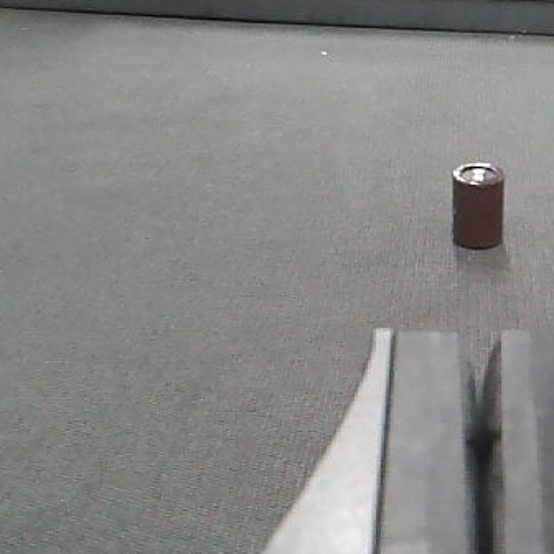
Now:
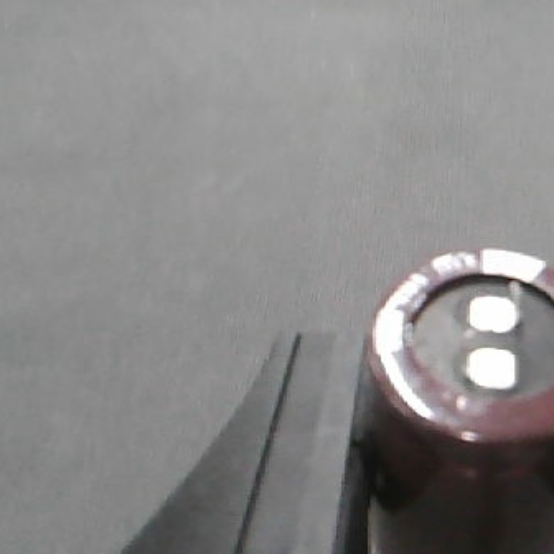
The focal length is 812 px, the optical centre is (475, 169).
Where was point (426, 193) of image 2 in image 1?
[426, 142]
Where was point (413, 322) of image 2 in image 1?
moved
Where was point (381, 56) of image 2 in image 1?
[389, 84]
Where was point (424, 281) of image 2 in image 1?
moved
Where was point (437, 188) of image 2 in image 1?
[435, 139]
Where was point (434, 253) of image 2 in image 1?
[433, 166]
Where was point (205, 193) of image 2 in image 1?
[252, 138]
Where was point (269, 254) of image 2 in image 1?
[304, 164]
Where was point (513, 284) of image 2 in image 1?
moved
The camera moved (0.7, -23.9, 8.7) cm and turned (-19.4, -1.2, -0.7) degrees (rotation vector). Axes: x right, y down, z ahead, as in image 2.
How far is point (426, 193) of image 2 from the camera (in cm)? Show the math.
Same point in image 1: (426, 142)
Lens distortion: small
With the camera's turn undone = (426, 142) rotated by (19.4, 1.2, 0.7) degrees = (442, -148)
Shift in y = -148 - 193 = -341 px
Pixels from centre = -148 - 169 = -317 px
Depth = (focal length · move down - pixels from centre · move ahead) / shift = (812 · (-23.9) - (-317) · 8.7) / (-341) = (-19406.8 - (-2757.9)) / (-341) = -16648.9 / (-341) = 48.8 cm
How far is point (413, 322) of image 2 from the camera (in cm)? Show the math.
Same point in image 1: it moved, so can't triangulate
Depth by eye ≈ 10.1 cm
